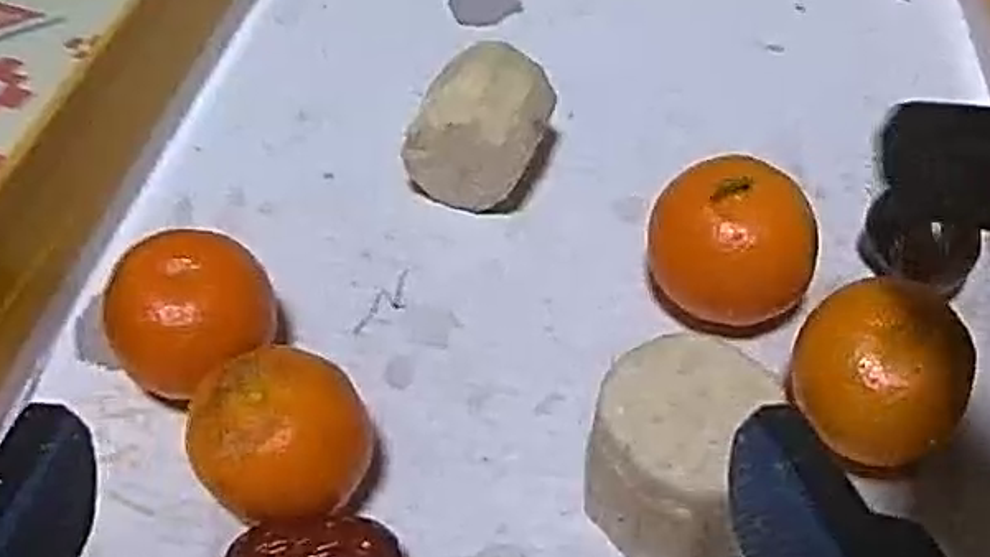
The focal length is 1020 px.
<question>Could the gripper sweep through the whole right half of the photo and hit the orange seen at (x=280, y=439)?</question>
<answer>no</answer>
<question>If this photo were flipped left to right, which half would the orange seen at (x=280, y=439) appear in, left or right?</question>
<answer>right</answer>
